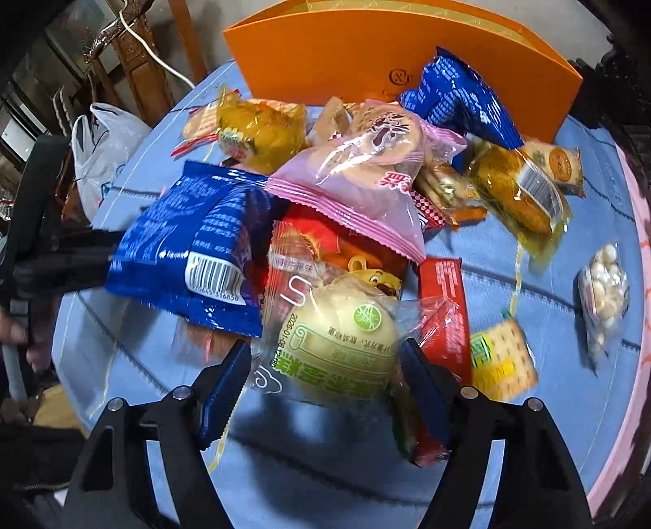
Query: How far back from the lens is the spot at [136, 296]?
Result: 10.2cm.
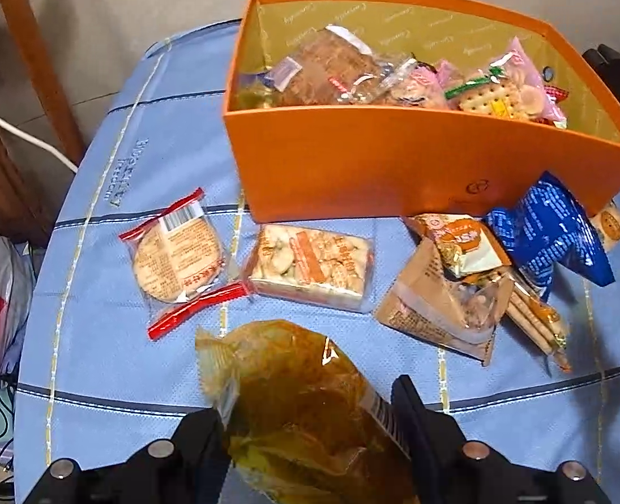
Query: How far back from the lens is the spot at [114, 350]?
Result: 23.2cm.
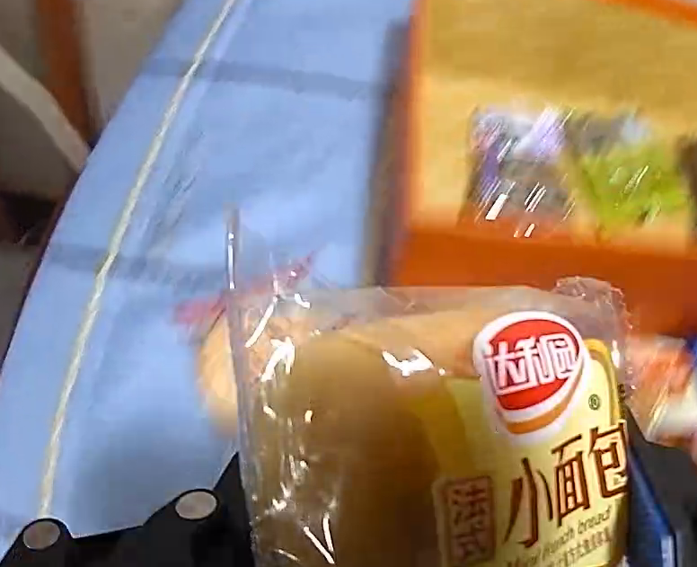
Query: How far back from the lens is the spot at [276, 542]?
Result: 7.4cm.
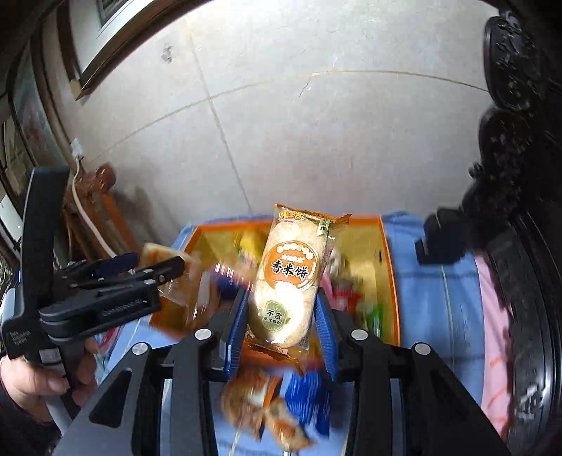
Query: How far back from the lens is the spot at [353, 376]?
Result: 6.2cm.
